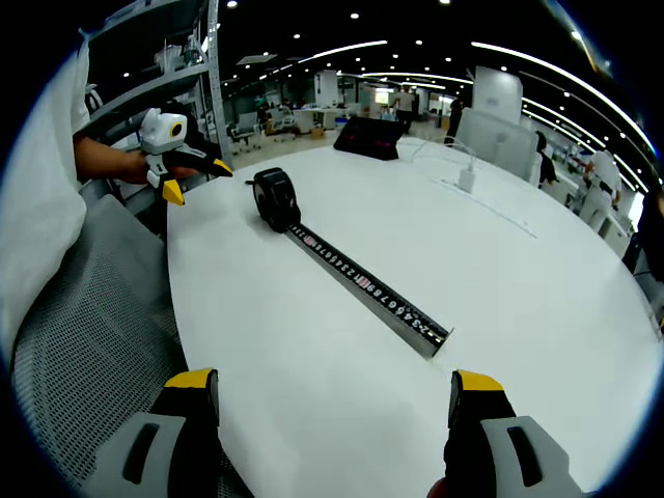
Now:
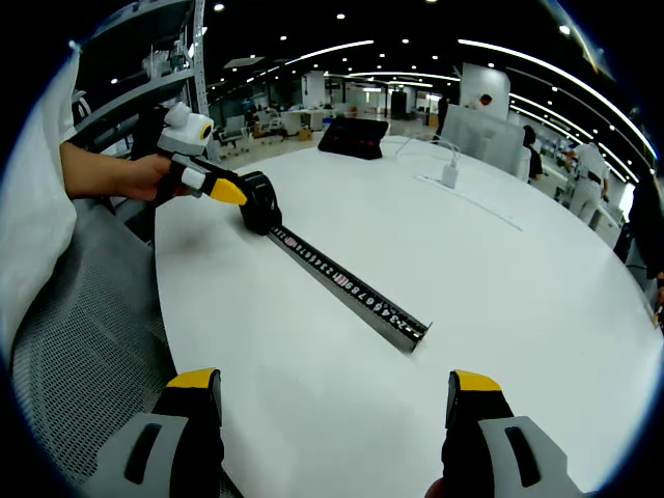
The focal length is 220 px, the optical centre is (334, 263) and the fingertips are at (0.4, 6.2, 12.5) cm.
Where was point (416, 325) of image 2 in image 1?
[438, 330]
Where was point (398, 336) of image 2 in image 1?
[420, 341]
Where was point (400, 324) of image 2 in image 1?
[423, 328]
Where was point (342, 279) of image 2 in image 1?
[364, 281]
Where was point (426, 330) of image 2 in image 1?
[448, 335]
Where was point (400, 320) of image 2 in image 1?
[423, 324]
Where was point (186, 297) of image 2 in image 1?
[199, 291]
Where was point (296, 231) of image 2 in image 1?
[315, 230]
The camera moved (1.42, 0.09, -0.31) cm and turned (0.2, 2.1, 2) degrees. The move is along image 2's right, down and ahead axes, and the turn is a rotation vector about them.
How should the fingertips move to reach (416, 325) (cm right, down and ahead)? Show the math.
Same point in image 1: (438, 330)
Lens distortion: too large to triangulate
Depth by eye ≈ 18.0 cm
Right of the camera ≈ 7.2 cm
Down from the camera ≈ 5.5 cm
Offset = (right, down, depth) - fingertips = (7.2, 5.5, 18.0) - (0.4, 6.2, 12.5) = (6.8, -0.7, 5.5) cm
Between the fingers? no
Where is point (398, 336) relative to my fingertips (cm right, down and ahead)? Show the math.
Same point in image 1: (420, 341)
Lens distortion: too large to triangulate
Depth by eye ≈ 17.9 cm
Right of the camera ≈ 5.6 cm
Down from the camera ≈ 6.4 cm
Offset = (right, down, depth) - fingertips = (5.6, 6.4, 17.9) - (0.4, 6.2, 12.5) = (5.2, 0.2, 5.4) cm
Between the fingers? no
